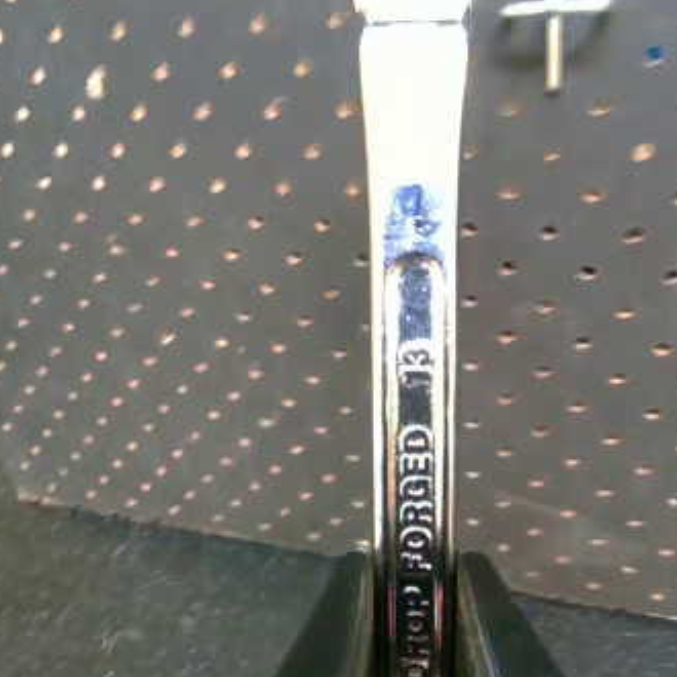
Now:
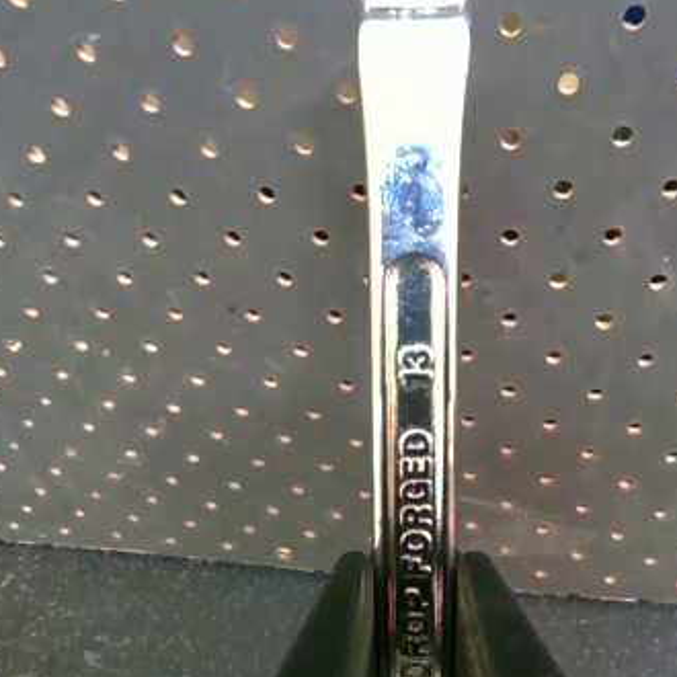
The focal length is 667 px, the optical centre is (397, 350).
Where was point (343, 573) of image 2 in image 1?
on the gripper
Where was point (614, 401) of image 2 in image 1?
[668, 421]
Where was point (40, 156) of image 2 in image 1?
[219, 187]
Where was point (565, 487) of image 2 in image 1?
[621, 500]
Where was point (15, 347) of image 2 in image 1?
[167, 341]
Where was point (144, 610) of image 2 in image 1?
[236, 586]
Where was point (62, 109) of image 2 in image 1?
[243, 153]
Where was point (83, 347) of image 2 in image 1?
[222, 344]
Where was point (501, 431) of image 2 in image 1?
[568, 443]
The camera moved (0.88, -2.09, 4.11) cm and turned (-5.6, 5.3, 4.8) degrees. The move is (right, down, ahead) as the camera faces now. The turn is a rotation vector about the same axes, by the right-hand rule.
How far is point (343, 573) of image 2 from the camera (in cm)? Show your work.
Match in image 1: it moves with the camera, so can't triangulate
Depth by eye ≈ 8.9 cm
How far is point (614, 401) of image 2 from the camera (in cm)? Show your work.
Match in image 1: (668, 421)
Lens distortion: small
Without the rotation = (668, 421) rotated by (5.6, -5.3, -4.8) degrees = (600, 335)
Shift in y = 335 - 401 = -66 px
Pixels from centre = 335 - 350 = -15 px
Depth = (focal length * move down - pixels from centre * move ahead) / shift = (667 * (-2.09) - (-15) * 4.11) / (-66) = (-1394.03 - (-61.65)) / (-66) = -1332.38 / (-66) = 20.2 cm
